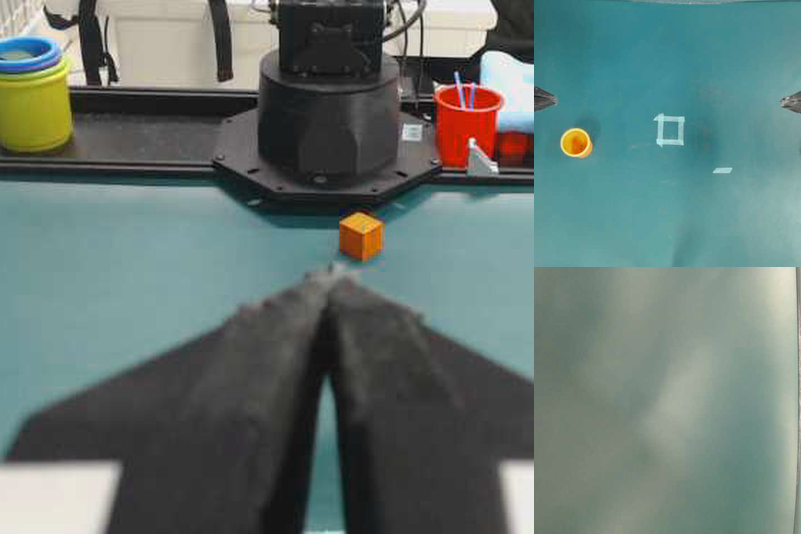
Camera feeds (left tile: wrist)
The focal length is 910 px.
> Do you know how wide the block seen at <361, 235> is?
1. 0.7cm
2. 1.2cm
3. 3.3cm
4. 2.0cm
3
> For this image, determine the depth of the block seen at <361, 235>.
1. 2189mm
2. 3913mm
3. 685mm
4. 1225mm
3
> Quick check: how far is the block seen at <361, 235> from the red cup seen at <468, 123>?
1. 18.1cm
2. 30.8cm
1
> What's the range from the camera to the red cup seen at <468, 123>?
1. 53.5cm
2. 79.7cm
2
